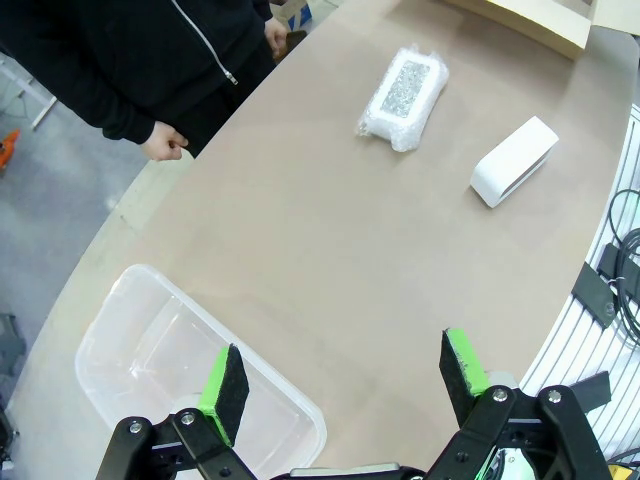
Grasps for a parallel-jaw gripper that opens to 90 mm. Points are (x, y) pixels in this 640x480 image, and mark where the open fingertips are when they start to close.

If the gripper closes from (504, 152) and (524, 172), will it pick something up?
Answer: No

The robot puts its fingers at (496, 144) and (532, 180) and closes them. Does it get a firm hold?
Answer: Yes

